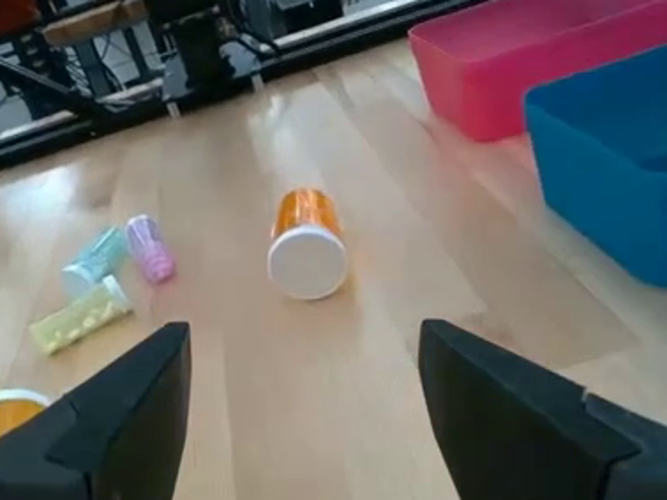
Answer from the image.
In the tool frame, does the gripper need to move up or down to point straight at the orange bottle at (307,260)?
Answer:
Down.
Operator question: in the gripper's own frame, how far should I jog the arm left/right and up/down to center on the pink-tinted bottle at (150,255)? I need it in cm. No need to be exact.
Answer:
9 cm to the left / 9 cm down.
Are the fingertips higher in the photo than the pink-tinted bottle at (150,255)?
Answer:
No.
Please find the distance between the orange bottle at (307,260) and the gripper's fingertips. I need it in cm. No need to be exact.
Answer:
21 cm.
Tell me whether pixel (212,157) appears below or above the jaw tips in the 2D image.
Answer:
Above.
